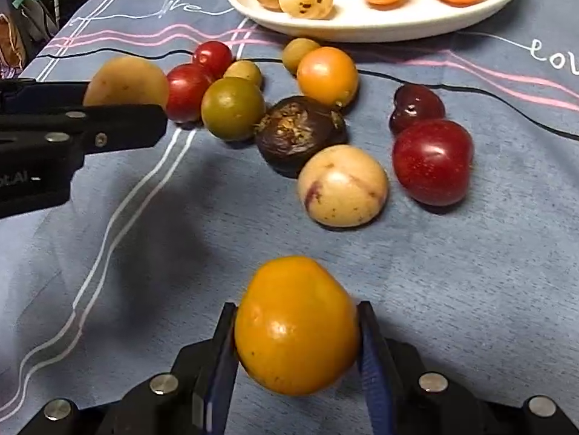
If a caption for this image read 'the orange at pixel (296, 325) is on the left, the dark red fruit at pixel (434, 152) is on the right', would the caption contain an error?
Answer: no
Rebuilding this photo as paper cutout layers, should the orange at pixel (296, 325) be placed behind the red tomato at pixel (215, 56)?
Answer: no
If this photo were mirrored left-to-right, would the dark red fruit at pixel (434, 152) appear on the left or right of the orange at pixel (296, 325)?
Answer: left
